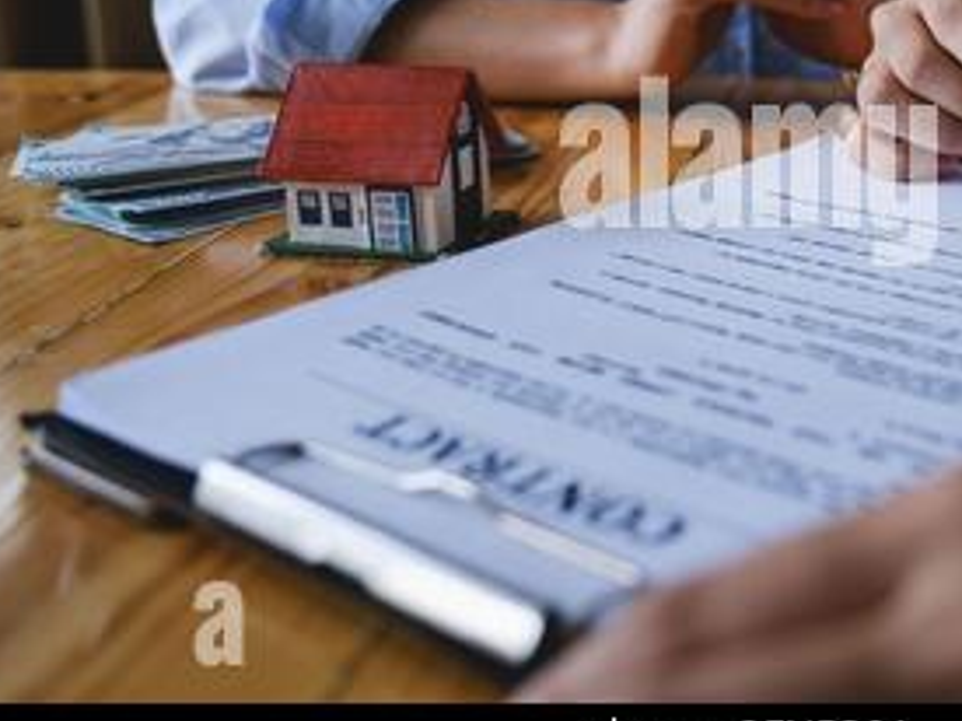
Q1. The miniature house model at column 383, row 159 width?
A1. 6.4 cm

Q2. closer to camera: the clipboard at column 508, row 607 or the miniature house model at column 383, row 159?
A2. The clipboard

